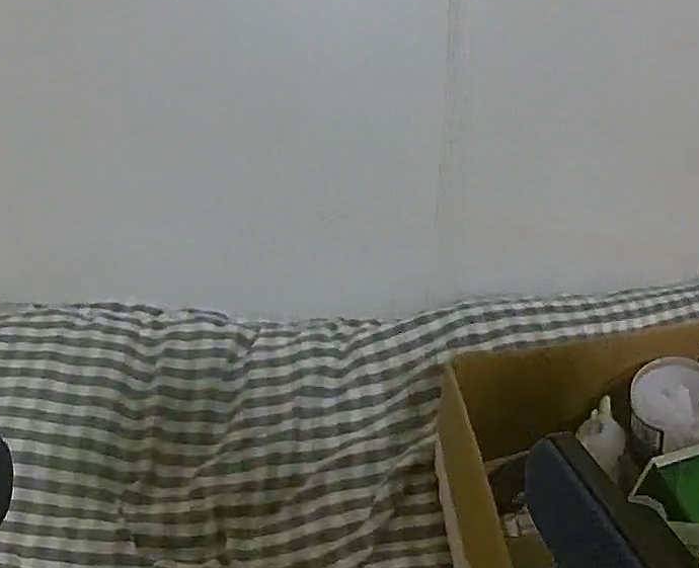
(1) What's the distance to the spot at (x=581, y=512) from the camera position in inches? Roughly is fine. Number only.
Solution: 4
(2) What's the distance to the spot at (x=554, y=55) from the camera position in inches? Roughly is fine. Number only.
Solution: 19
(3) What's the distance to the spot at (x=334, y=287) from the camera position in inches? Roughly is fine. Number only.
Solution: 22
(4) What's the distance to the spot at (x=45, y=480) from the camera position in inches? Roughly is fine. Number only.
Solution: 15
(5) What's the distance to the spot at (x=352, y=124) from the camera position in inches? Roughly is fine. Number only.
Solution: 20
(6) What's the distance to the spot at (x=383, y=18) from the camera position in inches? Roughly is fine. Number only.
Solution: 18
